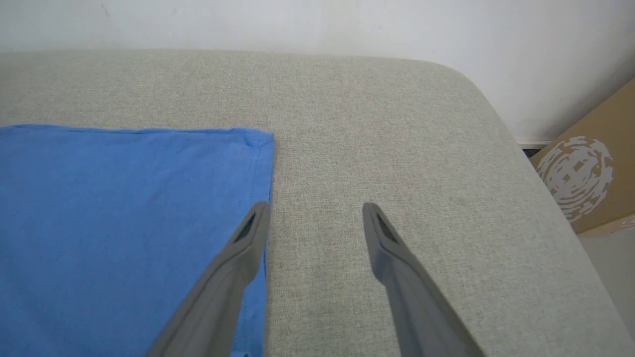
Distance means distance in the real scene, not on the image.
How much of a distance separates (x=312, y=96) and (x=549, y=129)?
79.6cm

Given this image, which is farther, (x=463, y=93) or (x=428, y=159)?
(x=463, y=93)

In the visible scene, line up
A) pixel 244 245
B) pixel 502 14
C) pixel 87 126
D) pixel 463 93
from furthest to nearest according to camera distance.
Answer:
1. pixel 502 14
2. pixel 463 93
3. pixel 87 126
4. pixel 244 245

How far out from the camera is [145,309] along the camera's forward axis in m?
0.143

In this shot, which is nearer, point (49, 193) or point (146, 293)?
point (146, 293)

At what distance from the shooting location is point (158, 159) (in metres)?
0.198

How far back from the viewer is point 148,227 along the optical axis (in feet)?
0.551

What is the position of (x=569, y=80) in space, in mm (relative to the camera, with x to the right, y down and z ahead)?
(589, -226, 536)

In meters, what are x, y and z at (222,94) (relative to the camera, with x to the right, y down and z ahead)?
(-0.098, -0.087, 0.255)

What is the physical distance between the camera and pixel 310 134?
0.770ft

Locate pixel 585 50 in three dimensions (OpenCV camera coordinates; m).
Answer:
(0.559, -0.263, 0.470)

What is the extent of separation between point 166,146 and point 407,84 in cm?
27.8

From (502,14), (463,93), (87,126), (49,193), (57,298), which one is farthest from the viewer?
(502,14)

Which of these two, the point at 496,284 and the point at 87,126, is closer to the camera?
the point at 496,284

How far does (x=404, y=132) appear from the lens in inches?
9.93

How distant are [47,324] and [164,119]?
0.169m

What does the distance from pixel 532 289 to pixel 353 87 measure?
25.5 centimetres

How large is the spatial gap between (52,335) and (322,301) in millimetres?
159

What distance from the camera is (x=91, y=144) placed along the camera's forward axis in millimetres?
201

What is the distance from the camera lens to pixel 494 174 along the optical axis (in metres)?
0.236

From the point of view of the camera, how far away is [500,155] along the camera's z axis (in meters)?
0.254

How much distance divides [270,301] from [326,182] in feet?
0.317

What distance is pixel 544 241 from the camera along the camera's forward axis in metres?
0.206
